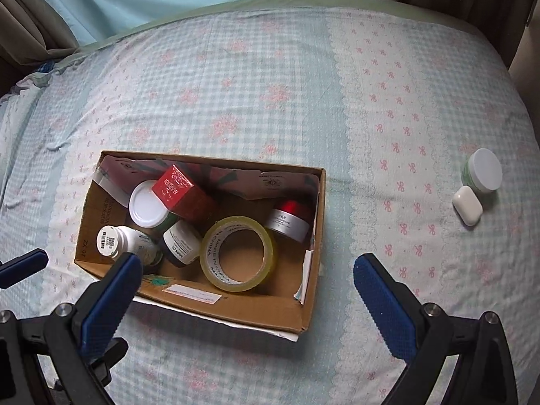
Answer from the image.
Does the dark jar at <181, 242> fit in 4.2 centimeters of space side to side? No
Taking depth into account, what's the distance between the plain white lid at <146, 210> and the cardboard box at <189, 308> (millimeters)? Approx. 154 millimeters
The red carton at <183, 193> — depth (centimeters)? Approx. 27.1 centimeters
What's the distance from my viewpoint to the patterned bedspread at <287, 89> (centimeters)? Approx. 40.4 centimeters
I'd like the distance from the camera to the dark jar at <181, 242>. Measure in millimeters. Approx. 307 millimeters
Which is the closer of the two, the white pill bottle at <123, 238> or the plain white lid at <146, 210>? The white pill bottle
